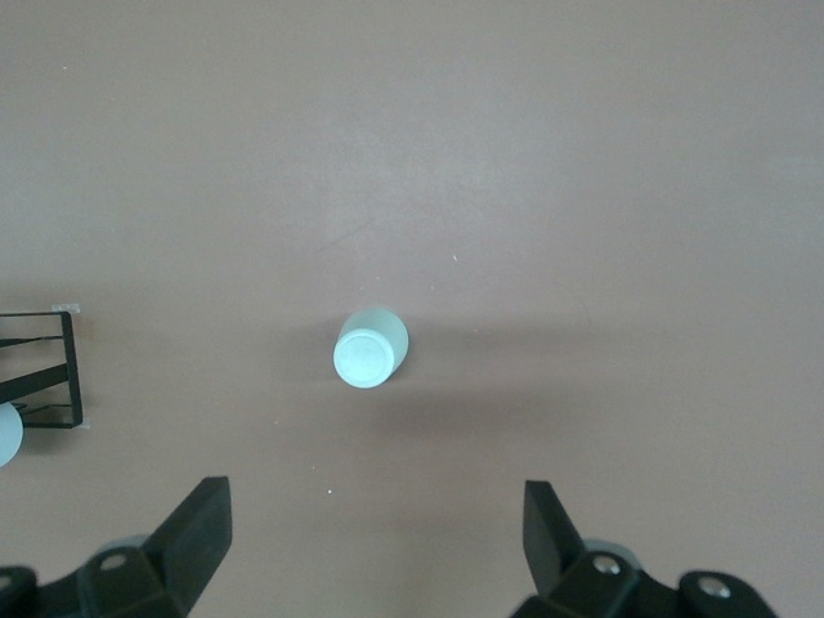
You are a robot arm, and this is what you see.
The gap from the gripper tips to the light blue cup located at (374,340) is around 29.6 cm.
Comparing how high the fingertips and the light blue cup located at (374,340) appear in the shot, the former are lower.
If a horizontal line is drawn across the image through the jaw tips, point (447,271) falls above it.
